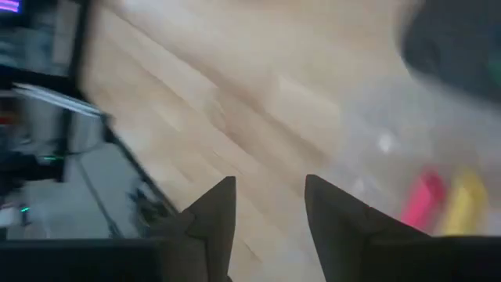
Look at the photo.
Looking at the gripper, is the yellow marker at <466, 203> off to its left or its right?
Answer:
right
Does the pink marker at <427, 198> appear on the right-hand side relative to the gripper? Write 1 for yes and 0 for no.
Answer:
1
what's the forward distance to the yellow marker at <466, 203> from the fingertips along the gripper's axis
Report lengths in centimeters. Digits only.
Answer:
4.1
The pink marker at <427, 198> — how far ahead of the fingertips along the approach axis, in centimeters? Digits only.
Answer:
5.2
In the image seen by the wrist camera, must the arm shift upward or downward to aim at the yellow marker at <466, 203>?
Answer:
down
